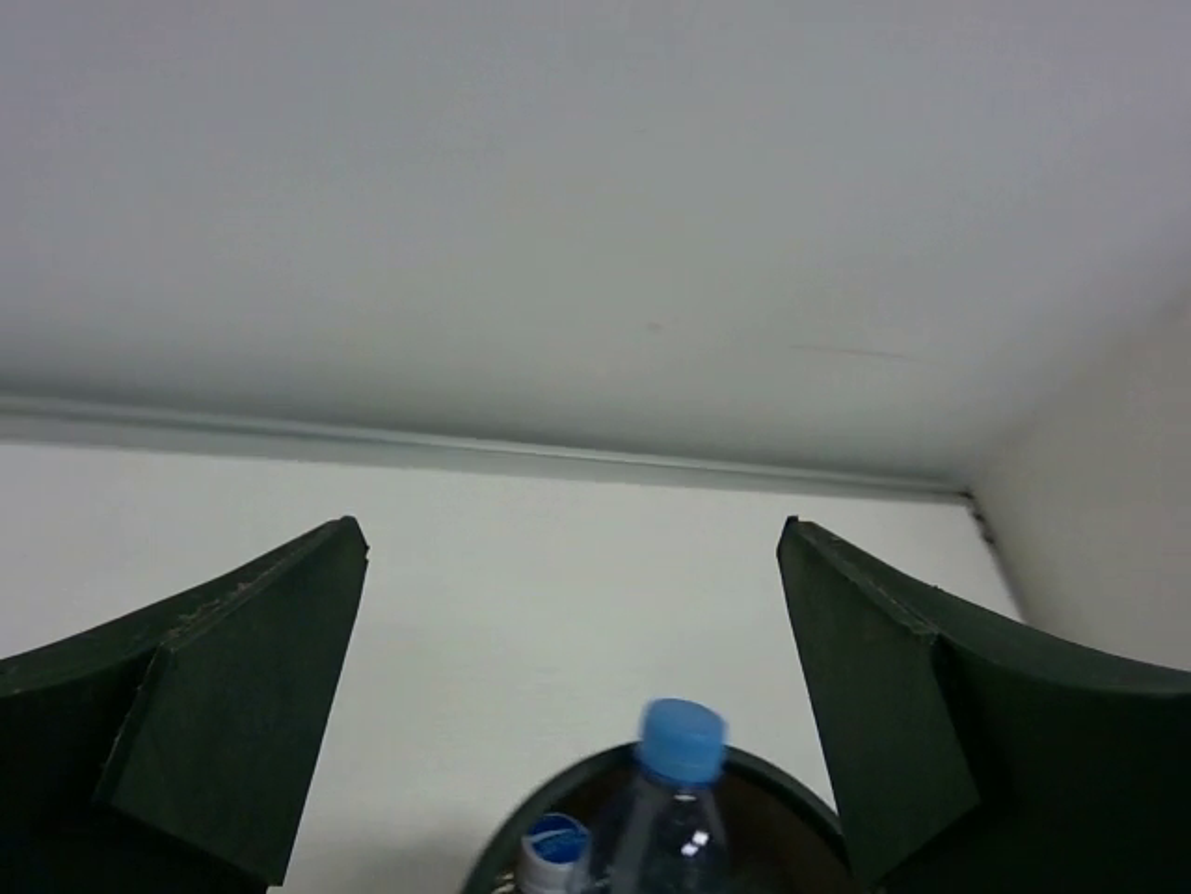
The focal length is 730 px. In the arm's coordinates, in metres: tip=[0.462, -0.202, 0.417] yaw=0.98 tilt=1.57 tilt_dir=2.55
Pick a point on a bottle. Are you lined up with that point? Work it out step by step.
Bottle: at (655, 842)
Spot straight below the gripper: (366, 883)
Offset right in the picture ≈ 0.080 m
Offset up in the picture ≈ -0.023 m (measured parallel to the ground, though from here the point appears above the landing spot)
Picture right, in the arm's axes = (cos(yaw), sin(yaw)) = (cos(0.98), sin(0.98)) = (0.557, 0.830)
Picture up, in the arm's axes = (-sin(yaw), cos(yaw)) = (-0.830, 0.557)
Move = offset right × picture right + offset up × picture up = 0.080 × (0.557, 0.830) + (-0.023) × (-0.830, 0.557) = (0.064, 0.054) m
Target = tip + move = (0.462, -0.202) + (0.064, 0.054) = (0.526, -0.148) m
Length of the move = √(0.064² + 0.054²) = 0.084 m
Lined up (within 0.02 m)? 0.084 ≥ 0.02, so no
